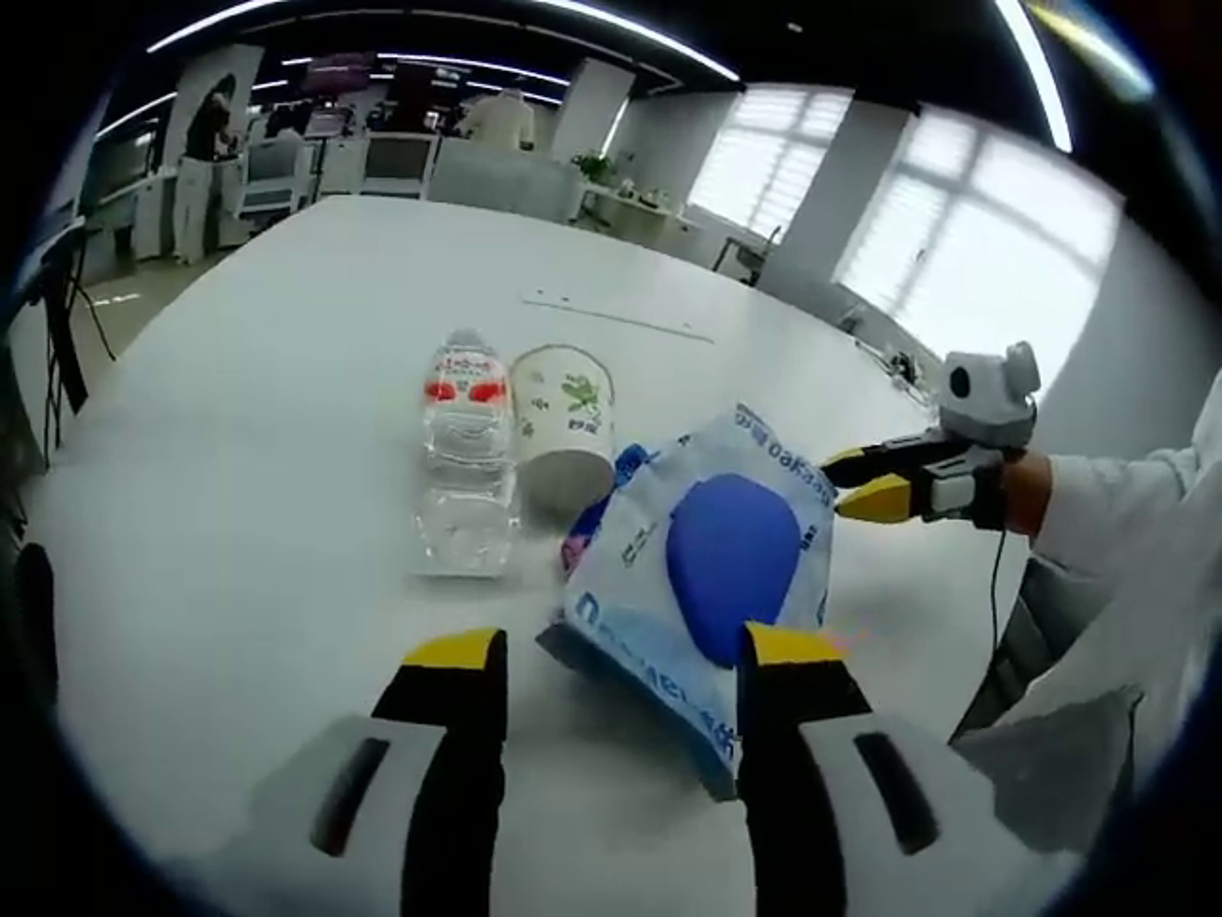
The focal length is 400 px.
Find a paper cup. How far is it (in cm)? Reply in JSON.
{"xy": [564, 426], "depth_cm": 20.4}
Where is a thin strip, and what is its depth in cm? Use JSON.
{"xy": [613, 318], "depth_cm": 50.0}
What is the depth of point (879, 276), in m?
2.15
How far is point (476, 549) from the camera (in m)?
0.17
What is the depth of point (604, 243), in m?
0.89
